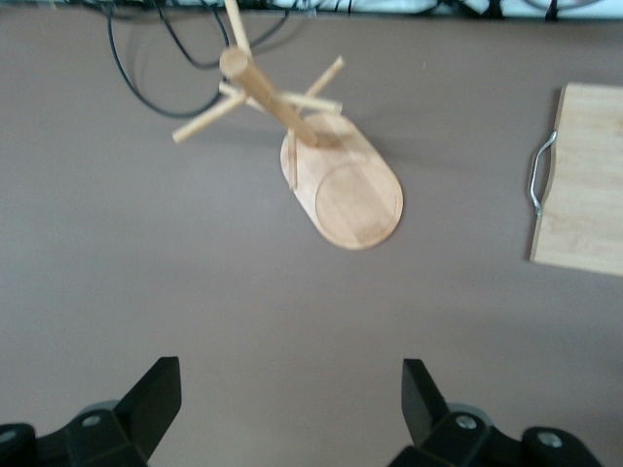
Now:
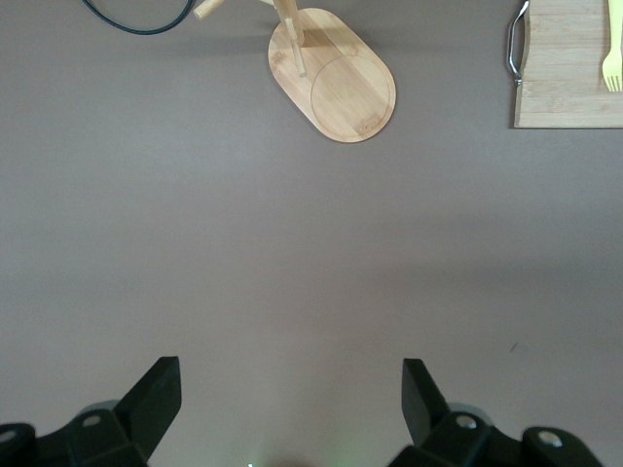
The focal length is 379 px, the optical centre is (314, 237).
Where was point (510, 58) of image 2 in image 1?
[531, 188]
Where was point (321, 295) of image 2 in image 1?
[297, 399]
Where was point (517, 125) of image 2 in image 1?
[533, 259]
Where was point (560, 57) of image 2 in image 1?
[587, 196]
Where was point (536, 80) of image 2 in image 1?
[559, 215]
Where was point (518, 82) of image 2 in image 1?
[538, 214]
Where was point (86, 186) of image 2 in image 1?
[95, 245]
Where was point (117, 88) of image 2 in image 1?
[140, 161]
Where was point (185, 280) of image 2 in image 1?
[166, 354]
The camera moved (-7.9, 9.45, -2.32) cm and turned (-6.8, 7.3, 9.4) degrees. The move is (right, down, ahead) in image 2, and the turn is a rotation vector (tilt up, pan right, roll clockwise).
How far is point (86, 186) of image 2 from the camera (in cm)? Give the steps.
In image 1: (95, 245)
Lens distortion: small
Corrected for the turn = (95, 245) rotated by (6.8, -7.3, -9.4) degrees = (27, 242)
Parallax in x = 27 − 86 = -59 px
Pixels from centre = 27 − 314 = -287 px
Depth = (focal length × move right − pixels from centre × move ahead) / parallax = (379 × (-7.9) − (-287) × (-2.32)) / (-59) = (-2994.1 − 665.84) / (-59) = -3659.94 / (-59) = 62.0 cm
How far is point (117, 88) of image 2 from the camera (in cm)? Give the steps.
In image 1: (140, 161)
Lens distortion: small
Corrected for the turn = (140, 161) rotated by (6.8, -7.3, -9.4) degrees = (56, 143)
Parallax in x = 56 − 117 = -61 px
Pixels from centre = 56 − 314 = -258 px
Depth = (focal length × move right − pixels from centre × move ahead) / parallax = (379 × (-7.9) − (-258) × (-2.32)) / (-61) = (-2994.1 − 598.56) / (-61) = -3592.66 / (-61) = 58.9 cm
